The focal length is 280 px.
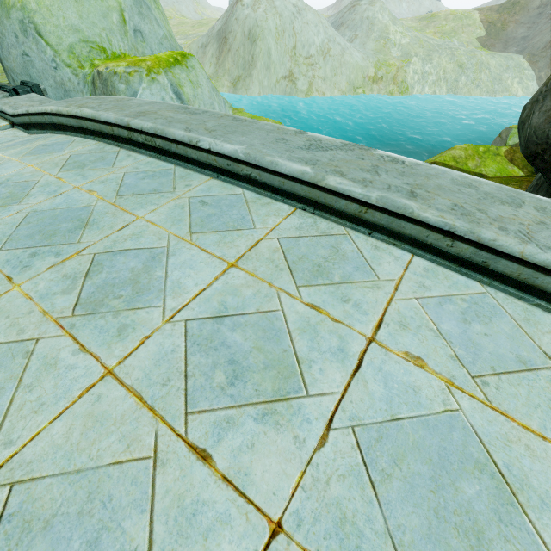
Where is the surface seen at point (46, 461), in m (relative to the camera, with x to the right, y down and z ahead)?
(-0.83, 0.68, 1.00)

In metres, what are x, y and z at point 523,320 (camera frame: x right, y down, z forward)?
(1.37, 0.25, 1.53)

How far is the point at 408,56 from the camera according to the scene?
3538 centimetres

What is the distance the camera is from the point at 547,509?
0.98 m

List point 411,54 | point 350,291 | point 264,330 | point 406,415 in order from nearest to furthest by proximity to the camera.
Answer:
1. point 406,415
2. point 264,330
3. point 350,291
4. point 411,54

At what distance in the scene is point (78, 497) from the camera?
0.94m

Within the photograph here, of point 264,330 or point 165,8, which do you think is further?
point 165,8

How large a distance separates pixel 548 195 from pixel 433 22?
5693cm

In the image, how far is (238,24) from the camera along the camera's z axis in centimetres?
3114

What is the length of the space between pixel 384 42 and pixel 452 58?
8779mm

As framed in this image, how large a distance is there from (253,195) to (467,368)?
72.7 inches

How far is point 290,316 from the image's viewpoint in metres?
1.47

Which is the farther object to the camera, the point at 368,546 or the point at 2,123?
the point at 2,123

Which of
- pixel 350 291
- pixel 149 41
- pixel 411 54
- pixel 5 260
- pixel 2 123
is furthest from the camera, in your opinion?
pixel 411 54

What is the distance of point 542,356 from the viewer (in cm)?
138

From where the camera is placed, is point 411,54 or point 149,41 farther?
point 411,54

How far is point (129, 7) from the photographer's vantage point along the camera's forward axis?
5.41m

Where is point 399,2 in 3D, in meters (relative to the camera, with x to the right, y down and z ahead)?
(29.96, -66.29, 66.81)

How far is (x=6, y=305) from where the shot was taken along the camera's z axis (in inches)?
59.2

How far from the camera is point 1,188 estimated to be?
2492 mm

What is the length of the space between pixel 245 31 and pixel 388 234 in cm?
4009

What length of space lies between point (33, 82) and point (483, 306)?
8229 millimetres

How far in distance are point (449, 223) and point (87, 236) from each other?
2.33 m
